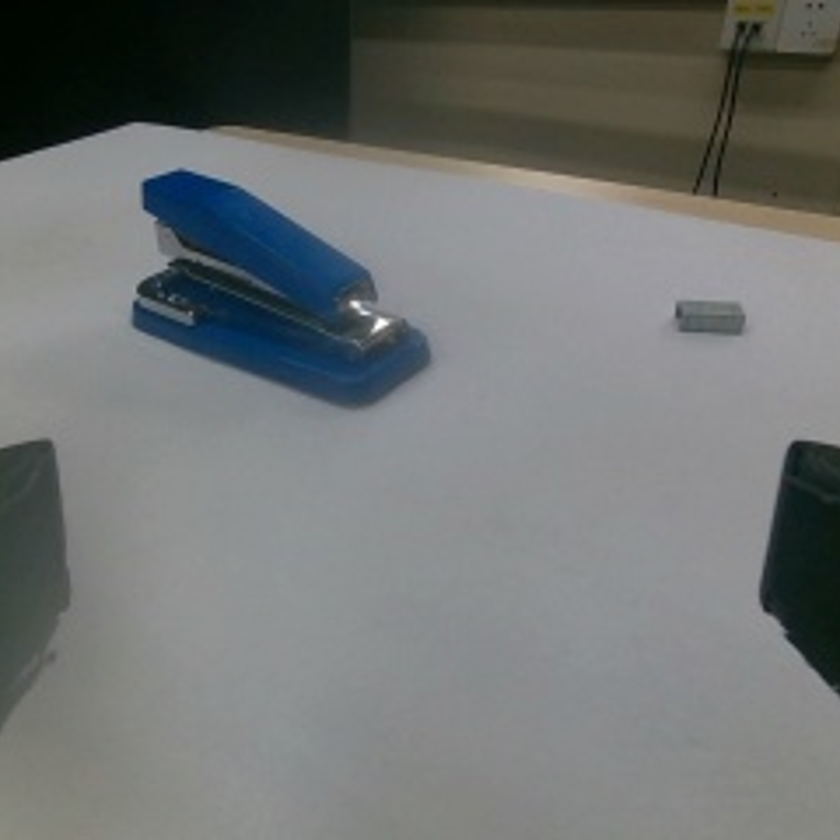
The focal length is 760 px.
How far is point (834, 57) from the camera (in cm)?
121.8
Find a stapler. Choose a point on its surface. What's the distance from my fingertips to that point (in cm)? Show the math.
Where the fingertips would meet: at (402, 463), depth ~ 11.2 cm
Stapler: at (257, 299), depth ~ 29.7 cm
Ahead = object depth - fingertip depth = 29.7 - 11.2 = 18.5 cm
Right of the fingertips ~ -4.2 cm
Down from the fingertips ~ -5.3 cm
Total distance = sqrt(ahead**2 + right**2 + down**2) = sqrt(18.5**2 + (-4.2)**2 + (-5.3)**2) = 19.7 cm
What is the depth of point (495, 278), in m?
0.356
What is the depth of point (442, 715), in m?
0.166
